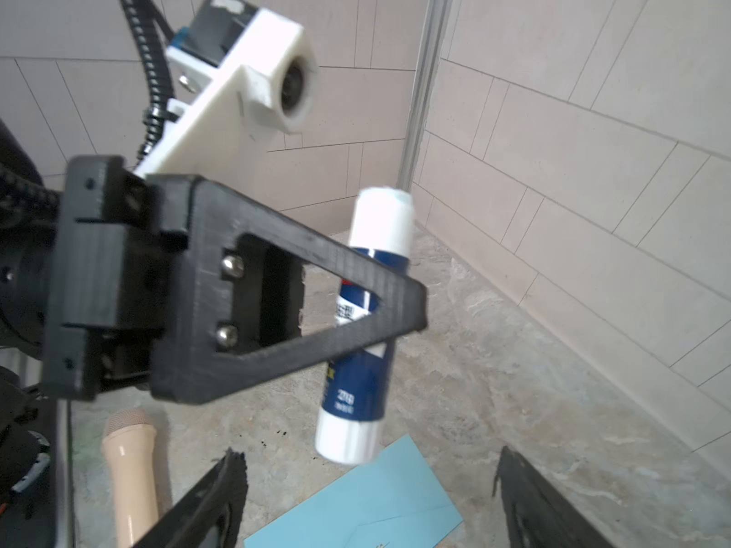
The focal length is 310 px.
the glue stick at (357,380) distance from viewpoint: 11 centimeters
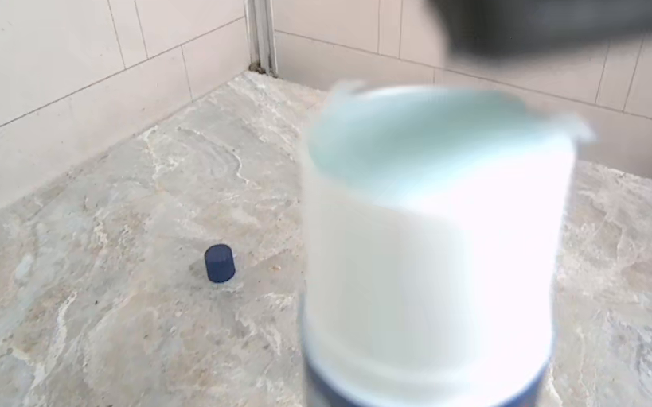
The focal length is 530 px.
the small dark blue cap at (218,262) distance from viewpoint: 52 centimeters
